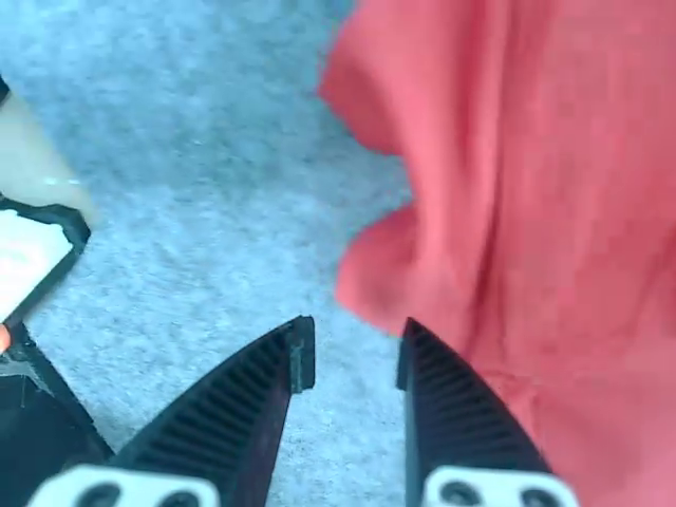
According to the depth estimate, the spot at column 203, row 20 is 12.9cm from the camera.
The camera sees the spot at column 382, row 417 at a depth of 21.1cm.
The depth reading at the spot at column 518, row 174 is 14.8cm.
